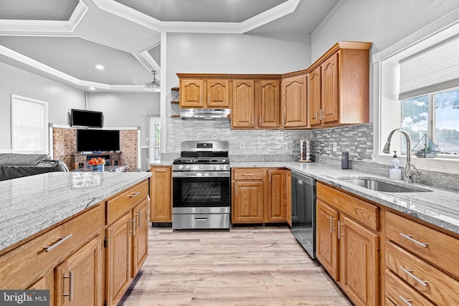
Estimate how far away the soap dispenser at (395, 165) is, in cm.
192.3
